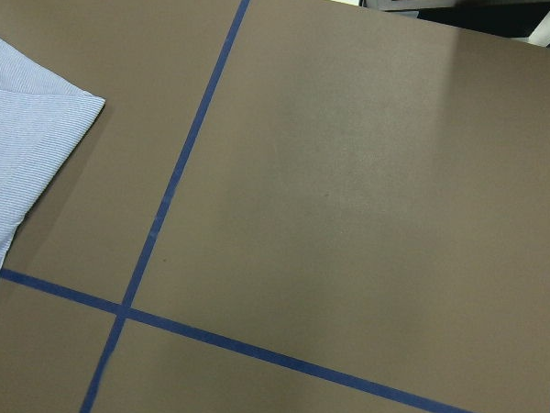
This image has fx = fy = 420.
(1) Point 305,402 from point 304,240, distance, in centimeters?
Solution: approximately 15 cm
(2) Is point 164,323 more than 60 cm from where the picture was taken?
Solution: no
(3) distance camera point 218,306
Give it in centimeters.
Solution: approximately 40 cm
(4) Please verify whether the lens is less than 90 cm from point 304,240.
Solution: yes
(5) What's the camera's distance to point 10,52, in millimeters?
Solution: approximately 494 mm
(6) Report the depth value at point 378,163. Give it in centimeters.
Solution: approximately 44 cm
